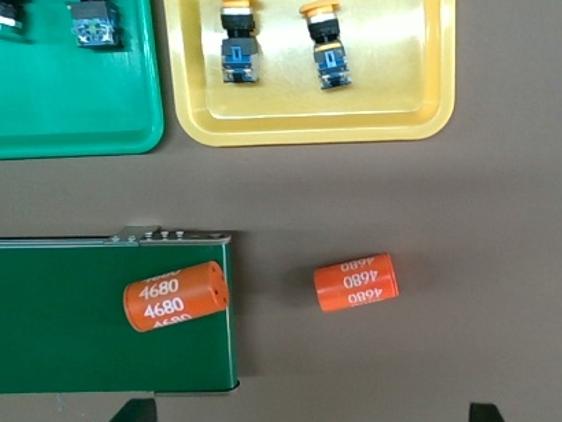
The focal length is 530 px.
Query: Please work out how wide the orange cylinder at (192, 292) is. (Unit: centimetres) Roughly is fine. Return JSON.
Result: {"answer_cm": 4}
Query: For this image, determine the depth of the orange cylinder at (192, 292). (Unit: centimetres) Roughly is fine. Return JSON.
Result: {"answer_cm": 48}
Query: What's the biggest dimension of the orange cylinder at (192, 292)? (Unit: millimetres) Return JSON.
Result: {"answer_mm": 93}
